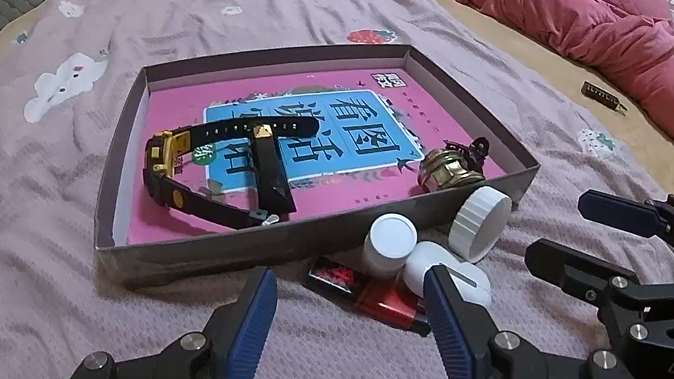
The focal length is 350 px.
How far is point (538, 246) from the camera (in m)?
0.138
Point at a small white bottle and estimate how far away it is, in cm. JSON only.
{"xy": [388, 241], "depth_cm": 17.6}
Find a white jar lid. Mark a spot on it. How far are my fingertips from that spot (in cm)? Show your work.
Where the fingertips would meet: at (352, 274), depth ≈ 13.1 cm
White jar lid: at (481, 221), depth ≈ 19.6 cm
Ahead = object depth − fingertip depth = 19.6 − 13.1 = 6.5 cm
Right of the fingertips ≈ 7.7 cm
Down from the fingertips ≈ -1.3 cm
Straight-line distance = √(ahead² + right² + down²) = √(6.5² + 7.7² + (-1.3)²) = 10.2 cm
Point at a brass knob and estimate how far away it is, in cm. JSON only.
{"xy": [450, 170], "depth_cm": 21.6}
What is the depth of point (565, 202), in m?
0.265
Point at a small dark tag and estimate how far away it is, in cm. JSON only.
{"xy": [602, 91], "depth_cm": 48.7}
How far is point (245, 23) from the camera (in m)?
0.453
